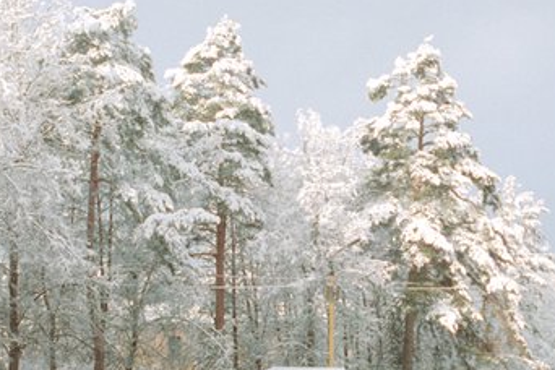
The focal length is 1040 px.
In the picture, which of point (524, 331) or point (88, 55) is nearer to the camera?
point (88, 55)

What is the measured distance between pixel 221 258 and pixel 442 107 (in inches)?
553

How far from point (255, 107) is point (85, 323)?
14.2 meters

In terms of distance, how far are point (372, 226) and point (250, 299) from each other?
8.63 metres

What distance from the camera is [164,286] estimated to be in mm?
46818

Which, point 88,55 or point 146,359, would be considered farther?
point 146,359

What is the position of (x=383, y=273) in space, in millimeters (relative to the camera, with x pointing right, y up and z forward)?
(5146, -4305, 50563)

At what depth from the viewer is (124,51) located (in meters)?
43.8

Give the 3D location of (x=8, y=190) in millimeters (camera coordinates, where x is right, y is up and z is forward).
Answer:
(-8264, -175, 31697)

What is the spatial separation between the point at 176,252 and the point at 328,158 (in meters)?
15.8

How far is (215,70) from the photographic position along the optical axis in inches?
1953

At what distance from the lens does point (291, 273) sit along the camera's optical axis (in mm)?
54746

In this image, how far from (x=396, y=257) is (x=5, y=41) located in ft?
87.3

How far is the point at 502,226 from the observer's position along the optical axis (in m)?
58.6

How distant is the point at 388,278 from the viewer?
5307 cm

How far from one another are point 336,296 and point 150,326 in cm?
1079

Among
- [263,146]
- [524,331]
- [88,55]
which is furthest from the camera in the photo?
[524,331]

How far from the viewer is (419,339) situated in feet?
195

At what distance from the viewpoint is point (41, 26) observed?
122 feet

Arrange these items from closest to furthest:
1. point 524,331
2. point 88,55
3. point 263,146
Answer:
point 88,55 < point 263,146 < point 524,331

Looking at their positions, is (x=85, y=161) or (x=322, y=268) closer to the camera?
(x=85, y=161)

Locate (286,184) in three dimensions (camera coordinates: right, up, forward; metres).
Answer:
(0.48, 0.03, 58.12)

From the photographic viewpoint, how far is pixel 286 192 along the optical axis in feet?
189
